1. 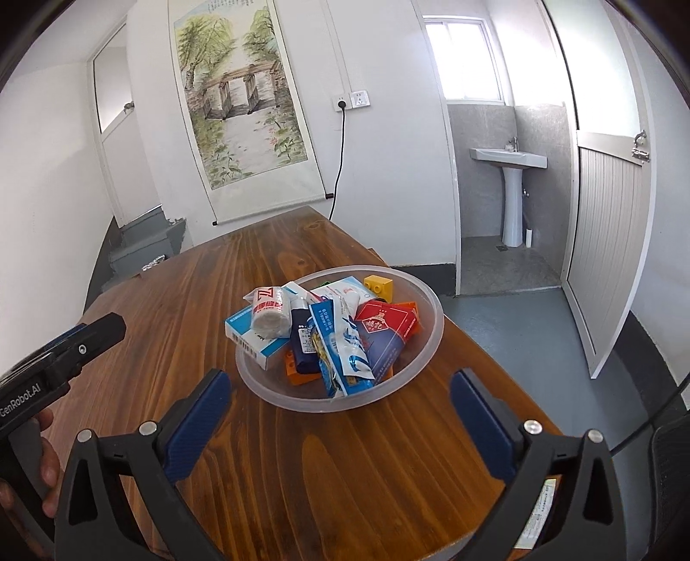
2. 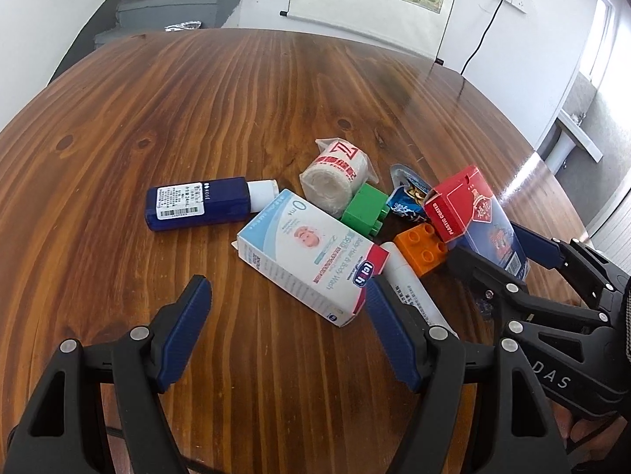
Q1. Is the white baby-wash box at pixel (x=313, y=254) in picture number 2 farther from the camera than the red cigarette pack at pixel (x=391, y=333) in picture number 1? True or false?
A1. False.

